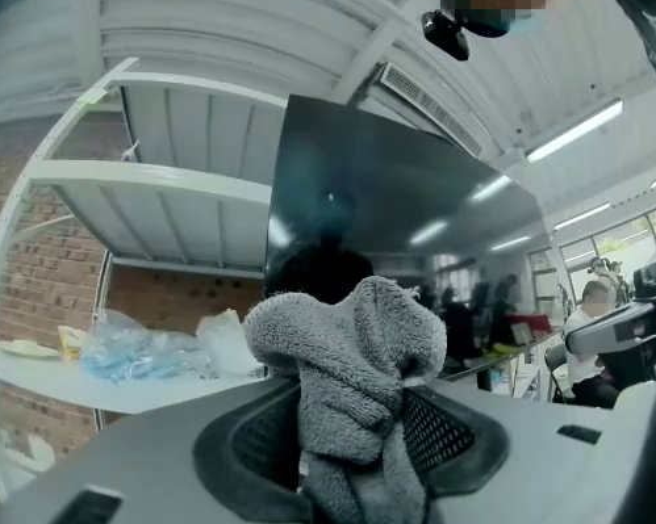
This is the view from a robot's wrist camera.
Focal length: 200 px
Report the depth difference of the spot at (338, 117) with respect to the spot at (275, 259). Report lengths in cm.
14.2 cm
Find the depth of the spot at (368, 388). Report lengths in cm.
7.6 cm
Does the spot at (513, 363) lie farther from the camera than the spot at (318, 193)?
Yes
Check whether the distance from the camera to the spot at (372, 233) is below 20 cm.
No
Estimate the camera's range to the spot at (433, 307). Report lengths in cm.
39.1 cm
Length of the straight line joining the spot at (368, 388) and the spot at (338, 117) in cm?
58.1 cm
distance from the spot at (372, 233) to the spot at (275, 259) in cm?
19.6 cm
